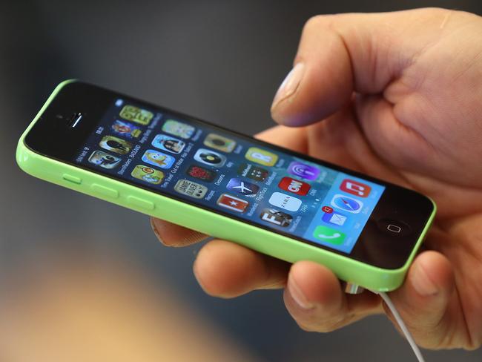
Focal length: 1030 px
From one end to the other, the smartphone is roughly 11.9 cm.
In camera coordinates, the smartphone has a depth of 30.4 cm.
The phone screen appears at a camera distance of 30.9 cm.
